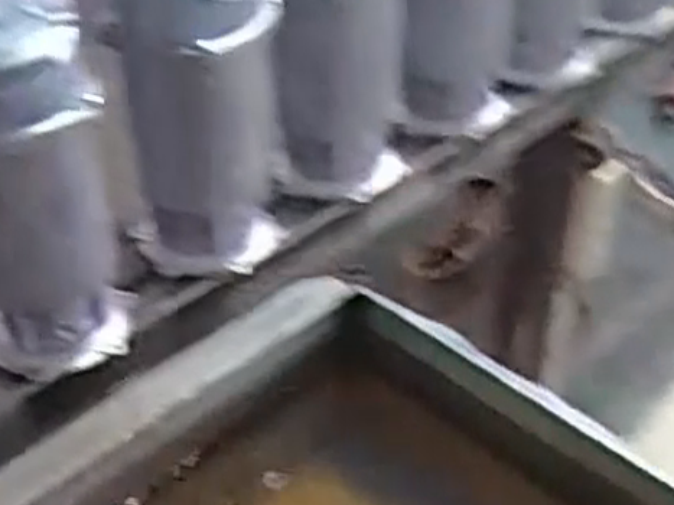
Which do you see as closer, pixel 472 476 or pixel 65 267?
pixel 65 267

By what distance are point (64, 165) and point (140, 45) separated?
7.13 inches

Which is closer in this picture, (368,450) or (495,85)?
(368,450)

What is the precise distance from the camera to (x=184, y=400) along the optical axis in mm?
893

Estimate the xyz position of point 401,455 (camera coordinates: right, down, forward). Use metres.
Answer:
(0.059, 0.188, 1.034)

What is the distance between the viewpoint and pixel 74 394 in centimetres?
90.8

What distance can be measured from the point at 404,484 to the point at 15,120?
50.6 centimetres

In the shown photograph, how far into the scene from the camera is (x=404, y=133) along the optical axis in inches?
48.13

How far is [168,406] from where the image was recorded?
2.910 ft

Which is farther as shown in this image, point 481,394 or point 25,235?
point 481,394

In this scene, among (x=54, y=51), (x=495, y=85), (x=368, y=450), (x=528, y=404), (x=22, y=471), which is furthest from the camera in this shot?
(x=495, y=85)

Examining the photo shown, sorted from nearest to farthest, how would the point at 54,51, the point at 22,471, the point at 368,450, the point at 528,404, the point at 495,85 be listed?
the point at 54,51 < the point at 22,471 < the point at 528,404 < the point at 368,450 < the point at 495,85

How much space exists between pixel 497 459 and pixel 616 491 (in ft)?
0.37

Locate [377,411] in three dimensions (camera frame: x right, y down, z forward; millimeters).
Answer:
(37, 148, 1032)

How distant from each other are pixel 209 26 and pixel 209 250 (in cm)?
24.3

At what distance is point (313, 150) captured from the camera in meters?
1.13

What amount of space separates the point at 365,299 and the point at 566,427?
208 millimetres

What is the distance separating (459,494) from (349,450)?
0.11 m

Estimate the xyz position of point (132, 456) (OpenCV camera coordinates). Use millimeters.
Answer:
(-165, 165, 880)

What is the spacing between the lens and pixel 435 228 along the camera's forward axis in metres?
2.14

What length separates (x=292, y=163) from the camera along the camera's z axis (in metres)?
1.17

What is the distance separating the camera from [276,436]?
105.8cm

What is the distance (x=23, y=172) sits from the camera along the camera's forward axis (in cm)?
78.8
